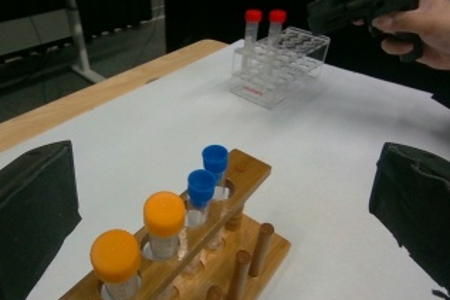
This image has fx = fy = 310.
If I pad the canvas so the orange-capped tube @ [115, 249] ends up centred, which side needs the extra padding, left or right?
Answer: left
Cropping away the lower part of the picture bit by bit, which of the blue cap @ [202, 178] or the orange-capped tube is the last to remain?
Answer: the blue cap
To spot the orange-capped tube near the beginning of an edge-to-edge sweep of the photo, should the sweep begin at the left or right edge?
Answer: left
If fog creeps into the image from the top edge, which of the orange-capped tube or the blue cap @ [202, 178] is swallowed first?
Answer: the blue cap
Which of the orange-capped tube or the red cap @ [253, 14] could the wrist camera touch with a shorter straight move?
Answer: the orange-capped tube
